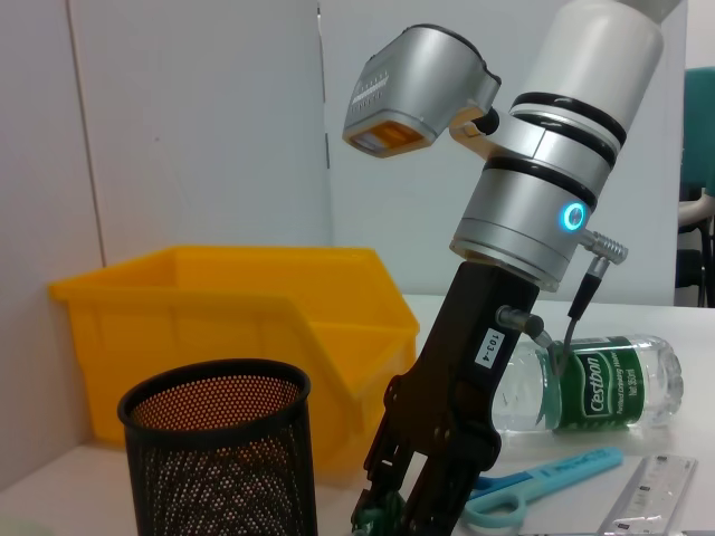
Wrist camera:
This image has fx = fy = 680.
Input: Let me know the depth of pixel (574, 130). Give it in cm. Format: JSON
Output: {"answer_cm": 29.2}
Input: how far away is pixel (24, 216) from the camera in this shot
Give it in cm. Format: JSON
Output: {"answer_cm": 43.5}
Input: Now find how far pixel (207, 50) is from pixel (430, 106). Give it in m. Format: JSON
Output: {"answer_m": 0.396}
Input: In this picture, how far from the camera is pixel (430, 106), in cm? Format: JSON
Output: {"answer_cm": 27.1}
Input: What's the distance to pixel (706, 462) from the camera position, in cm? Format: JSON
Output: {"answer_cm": 41.1}
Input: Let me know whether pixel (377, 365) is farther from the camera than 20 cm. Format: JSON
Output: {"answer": true}
